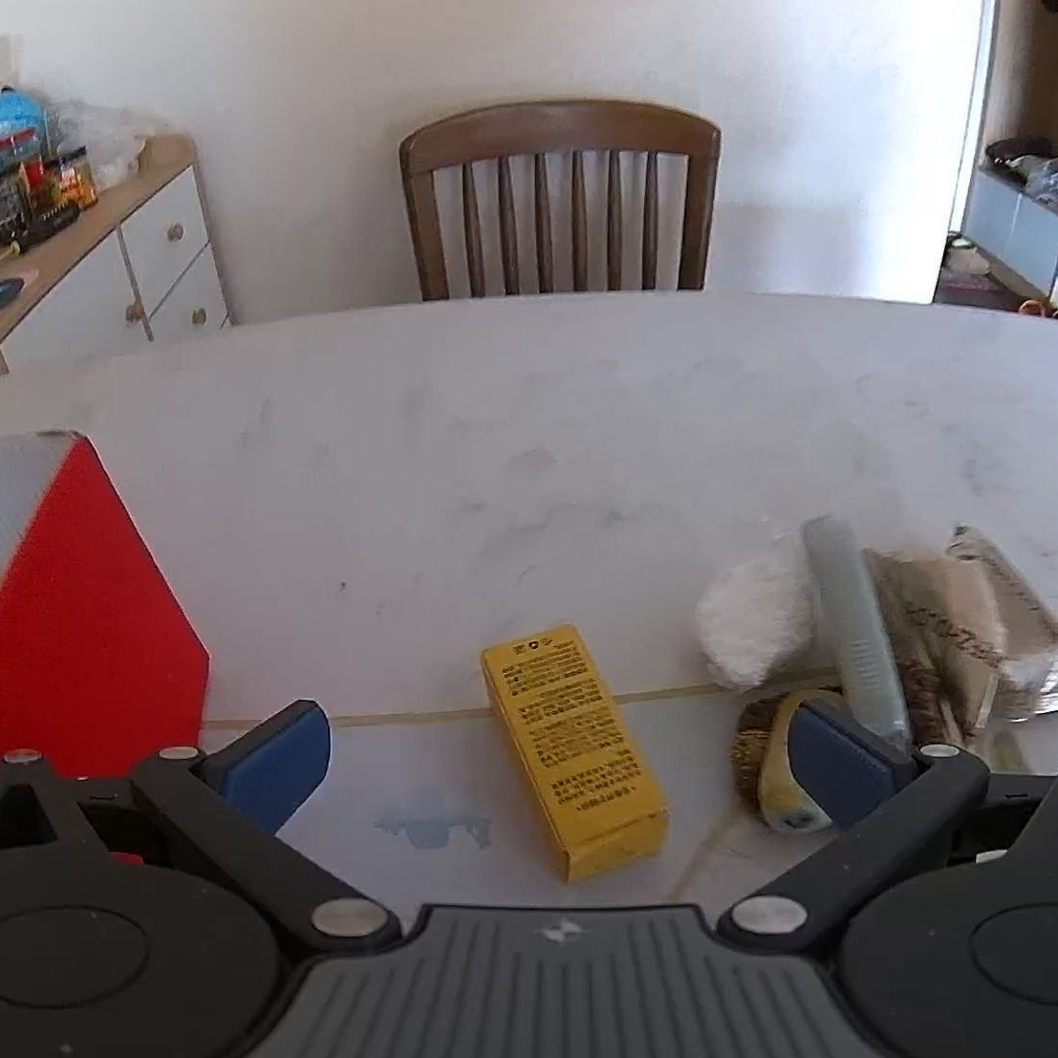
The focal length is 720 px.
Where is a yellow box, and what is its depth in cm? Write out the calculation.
Pixel: (592, 781)
Edges: (524, 769), (625, 727)
Size in the image = sqrt((625 - 524)^2 + (769 - 727)^2) = 109 px
Actual size: about 3.0 cm
Distance = focal length * actual size / size in the image = 720 * 3.0 / 109 = 19.8 cm
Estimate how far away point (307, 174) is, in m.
0.937
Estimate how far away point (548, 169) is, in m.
0.946
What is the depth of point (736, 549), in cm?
28.8
